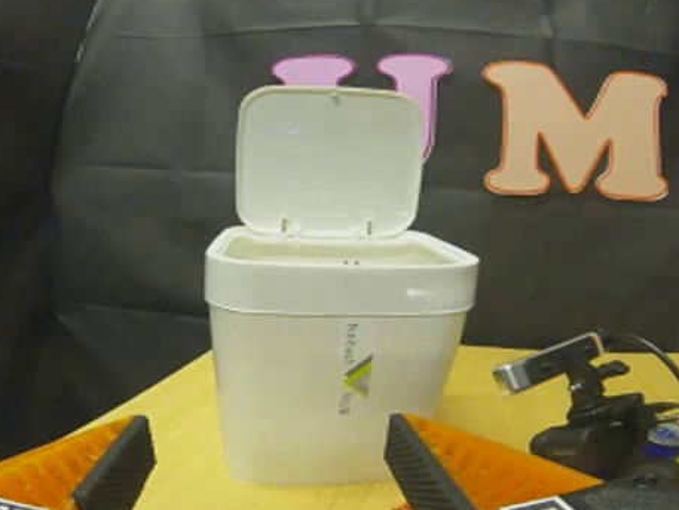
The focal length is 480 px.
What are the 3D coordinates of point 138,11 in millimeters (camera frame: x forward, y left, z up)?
(813, 417, 600)

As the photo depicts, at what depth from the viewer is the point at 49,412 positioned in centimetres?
88.2

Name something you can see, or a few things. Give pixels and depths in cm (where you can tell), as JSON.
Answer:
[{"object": "white desktop bin", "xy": [338, 376], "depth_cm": 36.0}, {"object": "stand", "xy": [589, 406]}]

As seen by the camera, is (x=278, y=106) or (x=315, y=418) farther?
(x=278, y=106)

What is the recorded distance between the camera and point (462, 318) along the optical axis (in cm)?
36.1

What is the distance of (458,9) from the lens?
0.73m

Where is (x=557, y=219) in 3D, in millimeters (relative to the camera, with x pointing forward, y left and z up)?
(758, -387, 66)

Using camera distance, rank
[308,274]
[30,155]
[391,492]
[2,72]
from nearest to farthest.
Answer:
[308,274] → [391,492] → [2,72] → [30,155]

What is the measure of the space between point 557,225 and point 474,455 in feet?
2.43

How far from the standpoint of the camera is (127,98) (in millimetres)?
835

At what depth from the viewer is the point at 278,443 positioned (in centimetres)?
38.6

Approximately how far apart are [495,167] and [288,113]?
44.5 cm

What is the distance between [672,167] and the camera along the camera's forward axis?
2.259 ft

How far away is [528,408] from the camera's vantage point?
578 mm

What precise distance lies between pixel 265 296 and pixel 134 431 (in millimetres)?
204

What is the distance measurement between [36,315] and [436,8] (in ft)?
3.51

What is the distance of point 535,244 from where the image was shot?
776 millimetres
